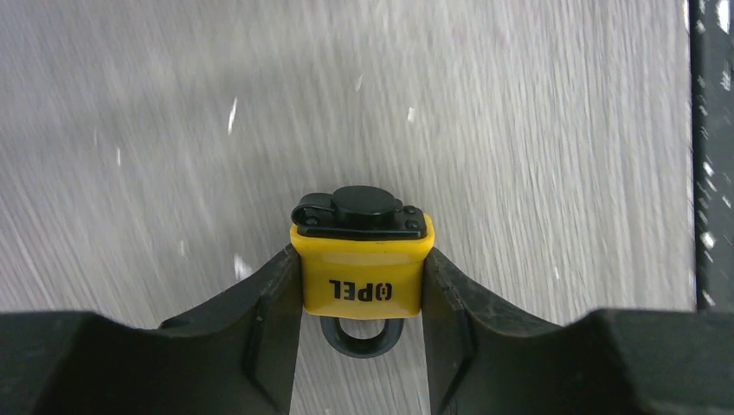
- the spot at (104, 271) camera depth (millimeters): 163
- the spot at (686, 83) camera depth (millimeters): 142
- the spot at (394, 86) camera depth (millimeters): 144
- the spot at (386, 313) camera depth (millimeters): 133
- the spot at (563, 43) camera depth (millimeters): 139
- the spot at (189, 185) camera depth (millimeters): 154
